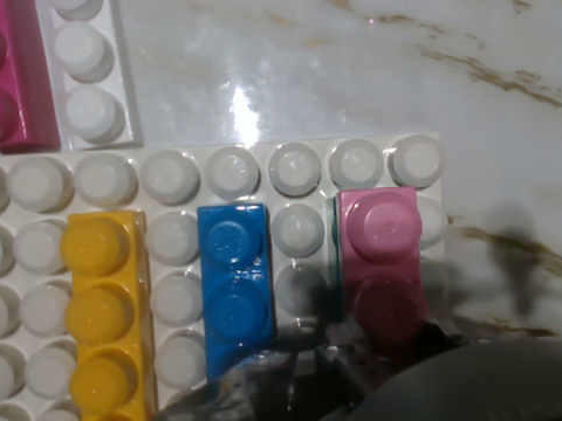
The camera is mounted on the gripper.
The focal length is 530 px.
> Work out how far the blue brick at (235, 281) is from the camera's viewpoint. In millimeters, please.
228 millimeters
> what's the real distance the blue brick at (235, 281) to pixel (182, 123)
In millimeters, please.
113 millimeters
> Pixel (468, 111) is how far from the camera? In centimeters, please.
30.3 centimeters
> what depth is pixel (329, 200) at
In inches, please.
9.3 inches
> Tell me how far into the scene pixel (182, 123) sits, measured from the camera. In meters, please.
0.300 meters
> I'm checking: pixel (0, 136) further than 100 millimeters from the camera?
yes
